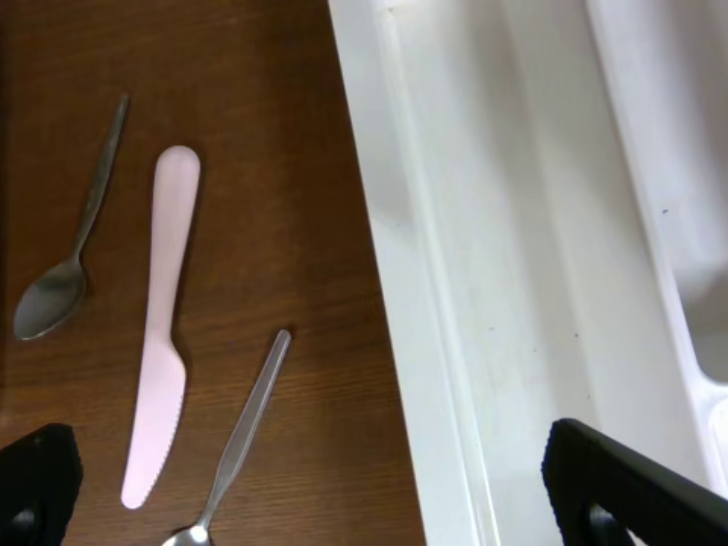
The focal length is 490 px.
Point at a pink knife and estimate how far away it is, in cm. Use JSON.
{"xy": [178, 167], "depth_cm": 24.6}
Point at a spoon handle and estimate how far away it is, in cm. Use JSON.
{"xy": [106, 160], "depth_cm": 25.8}
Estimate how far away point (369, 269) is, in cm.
22.8
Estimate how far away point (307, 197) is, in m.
0.237
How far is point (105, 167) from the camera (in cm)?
25.7
